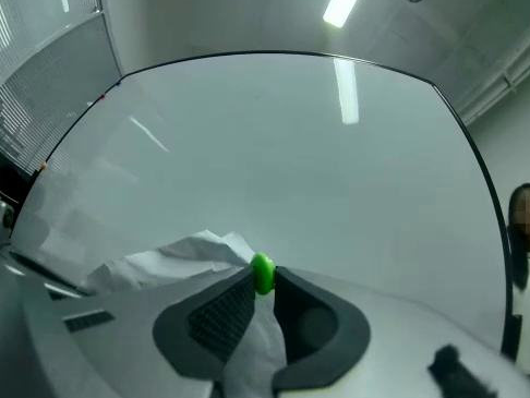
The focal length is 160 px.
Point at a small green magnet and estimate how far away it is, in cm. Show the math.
Location: (263, 273)
Opposite edges: (260, 253), (268, 293)
Apparent size = sqrt((268 - 260)**2 + (293 - 253)**2) = 41 px
Actual size ~ 2.4 cm
Depth = focal length * actual size / apparent size = 160 * 2.4 / 41 = 9.4 cm
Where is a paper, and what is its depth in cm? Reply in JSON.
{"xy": [187, 255], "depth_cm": 13.1}
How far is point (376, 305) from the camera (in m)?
0.105
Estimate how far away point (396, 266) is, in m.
0.118
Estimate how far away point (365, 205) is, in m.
0.152
